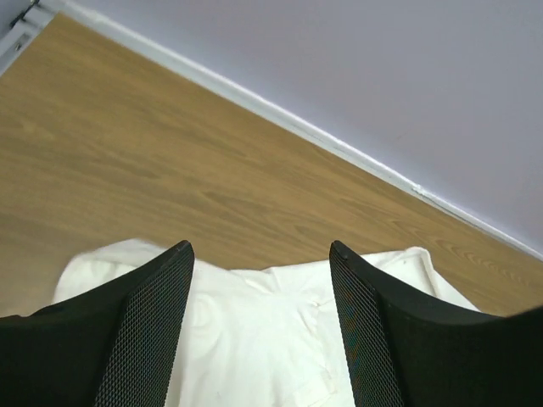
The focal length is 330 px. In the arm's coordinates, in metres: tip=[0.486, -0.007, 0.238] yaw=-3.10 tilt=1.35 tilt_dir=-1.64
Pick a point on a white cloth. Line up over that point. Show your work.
White cloth: pixel (255, 340)
Going straight down, the gripper lands at: (170, 313)
Error right in the picture ≈ 0.090 m
Error up in the picture ≈ -0.023 m
Picture right, in the arm's axes = (cos(yaw), sin(yaw)) = (cos(-3.10), sin(-3.10)) = (-0.999, -0.042)
Picture up, in the arm's axes = (-sin(yaw), cos(yaw)) = (0.042, -0.999)
Move = error right × picture right + error up × picture up = 0.090 × (-0.999, -0.042) + (-0.023) × (0.042, -0.999) = (-0.091, 0.019) m
Target = tip + move = (0.486, -0.007) + (-0.091, 0.019) = (0.395, 0.012) m
Length of the move = √((-0.091)² + 0.019²) = 0.093 m
Already lined up (within 0.02 m)? 0.093 ≥ 0.02, so no
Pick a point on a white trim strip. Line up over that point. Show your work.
White trim strip: pixel (280, 114)
Going straight down, the gripper lands at: (170, 313)
Error right in the picture ≈ 0.120 m
Error up in the picture ≈ 0.284 m
Picture right, in the arm's axes = (cos(yaw), sin(yaw)) = (cos(-3.10), sin(-3.10)) = (-0.999, -0.042)
Picture up, in the arm's axes = (-sin(yaw), cos(yaw)) = (0.042, -0.999)
Move = error right × picture right + error up × picture up = 0.120 × (-0.999, -0.042) + 0.284 × (0.042, -0.999) = (-0.108, -0.289) m
Target = tip + move = (0.486, -0.007) + (-0.108, -0.289) = (0.378, -0.296) m
Length of the move = √((-0.108)² + (-0.289)²) = 0.309 m
Already lined up (within 0.02 m)? 0.309 ≥ 0.02, so no
